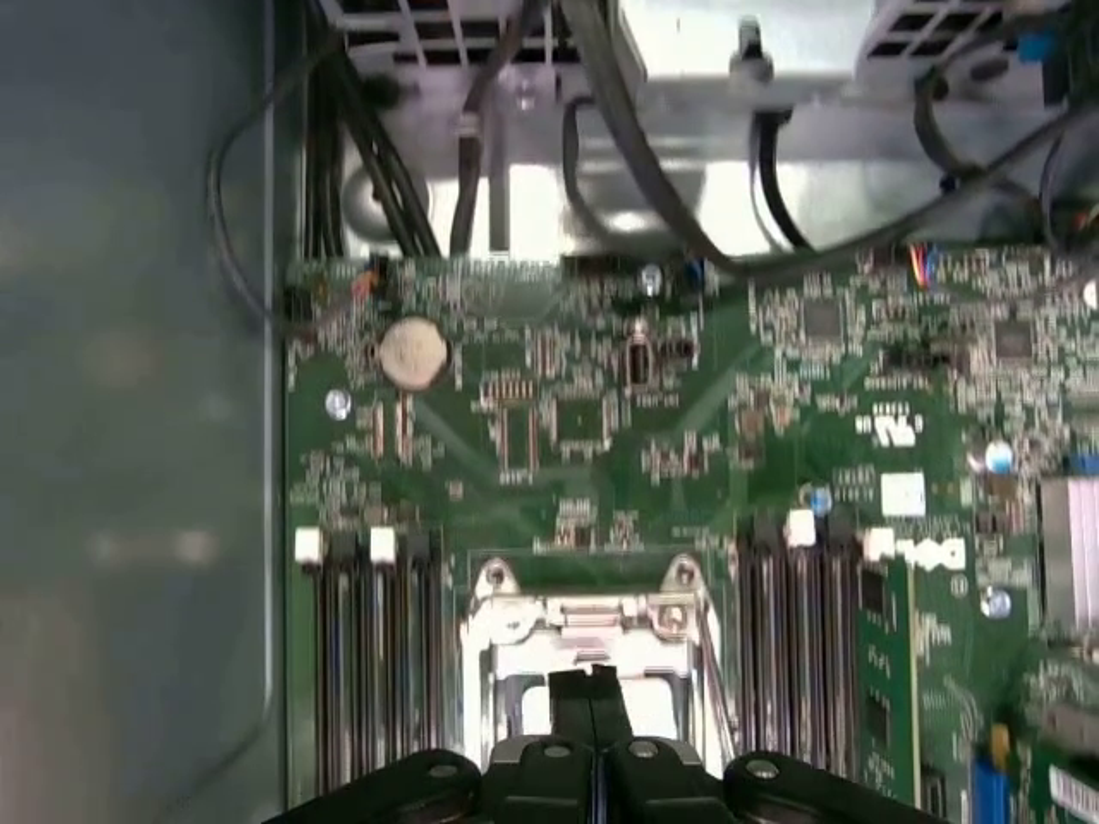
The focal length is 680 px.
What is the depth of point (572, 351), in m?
0.20
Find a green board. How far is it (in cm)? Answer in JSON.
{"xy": [565, 414], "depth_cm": 20.4}
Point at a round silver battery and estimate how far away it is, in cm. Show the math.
Position in the image: (409, 352)
Edge pixels: (387, 378), (437, 328)
Apparent size = sqrt((437 - 387)^2 + (378 - 328)^2) = 71 px
Physical size ≈ 2.1 cm
Distance = focal length * physical size / apparent size = 680 * 2.1 / 71 = 20.1 cm
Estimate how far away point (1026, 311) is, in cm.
20.5
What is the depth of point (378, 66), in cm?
21.3
